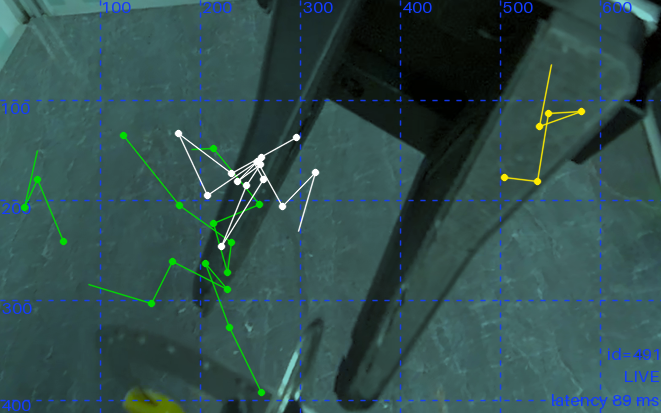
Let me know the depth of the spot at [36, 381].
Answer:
about 0.460 m
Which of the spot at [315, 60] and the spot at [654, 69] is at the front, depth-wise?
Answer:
the spot at [315, 60]
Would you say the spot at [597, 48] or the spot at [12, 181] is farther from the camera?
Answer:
the spot at [12, 181]
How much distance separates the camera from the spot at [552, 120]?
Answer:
about 0.113 m
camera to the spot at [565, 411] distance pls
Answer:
about 0.401 m
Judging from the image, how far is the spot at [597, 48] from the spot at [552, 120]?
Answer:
about 0.016 m
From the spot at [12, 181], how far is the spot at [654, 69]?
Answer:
about 0.600 m
